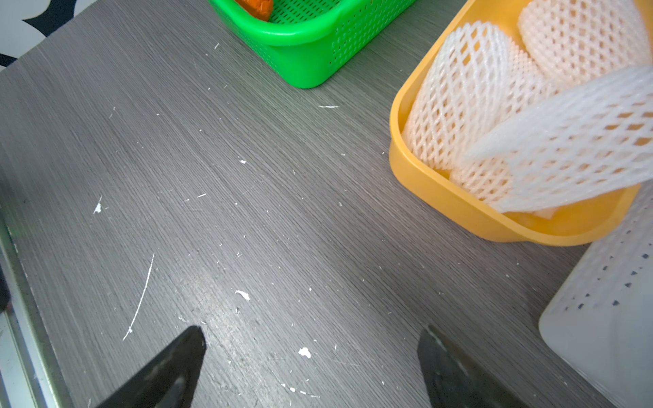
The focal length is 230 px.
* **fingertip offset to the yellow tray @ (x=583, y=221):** 0.18 metres right, 0.01 metres up and 0.07 metres forward
